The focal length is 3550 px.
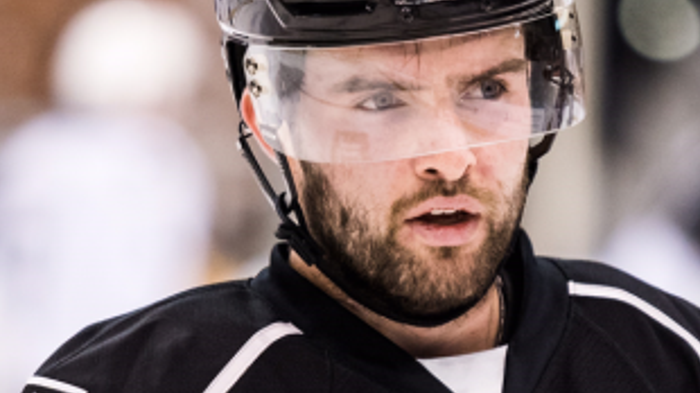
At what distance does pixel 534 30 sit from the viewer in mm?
3093

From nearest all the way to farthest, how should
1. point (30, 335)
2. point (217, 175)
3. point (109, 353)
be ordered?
point (109, 353)
point (30, 335)
point (217, 175)

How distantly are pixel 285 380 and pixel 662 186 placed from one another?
1109 cm

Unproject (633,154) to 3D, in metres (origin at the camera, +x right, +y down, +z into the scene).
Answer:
(1.28, -0.19, 16.05)

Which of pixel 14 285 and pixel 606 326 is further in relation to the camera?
pixel 14 285

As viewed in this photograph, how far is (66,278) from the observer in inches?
390

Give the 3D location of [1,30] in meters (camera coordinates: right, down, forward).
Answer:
(-1.56, -0.74, 15.92)

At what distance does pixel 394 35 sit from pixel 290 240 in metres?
0.24

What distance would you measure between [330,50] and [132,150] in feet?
23.1

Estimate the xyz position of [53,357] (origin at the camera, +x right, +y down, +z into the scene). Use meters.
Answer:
(-0.24, 0.13, 2.87)

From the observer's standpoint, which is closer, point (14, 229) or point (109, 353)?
point (109, 353)

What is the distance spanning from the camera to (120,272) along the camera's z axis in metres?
9.98

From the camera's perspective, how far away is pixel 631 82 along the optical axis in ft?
53.8

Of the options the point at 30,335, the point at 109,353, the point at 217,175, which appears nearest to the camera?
the point at 109,353

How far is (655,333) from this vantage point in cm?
311

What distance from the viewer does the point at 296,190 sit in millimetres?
3107

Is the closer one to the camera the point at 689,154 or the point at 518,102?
the point at 518,102

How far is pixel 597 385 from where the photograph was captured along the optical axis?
9.82 ft

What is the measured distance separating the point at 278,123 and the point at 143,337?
0.99ft

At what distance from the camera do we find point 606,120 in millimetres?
15521

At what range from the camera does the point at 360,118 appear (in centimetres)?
291

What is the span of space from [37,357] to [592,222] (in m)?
4.62

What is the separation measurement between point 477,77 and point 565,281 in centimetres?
28
